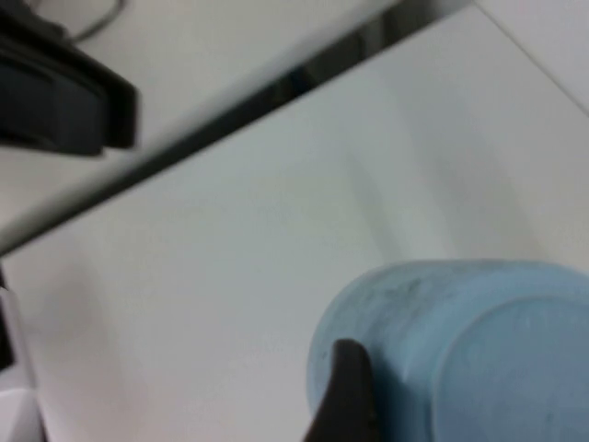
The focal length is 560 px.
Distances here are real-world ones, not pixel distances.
Determine the distance from the spot at (579, 30) to the spot at (402, 151). -> 19.9 cm
Let me know the depth of the spot at (171, 405). -> 50.5 cm
Depth reading at the spot at (579, 30)? -> 53.8 cm
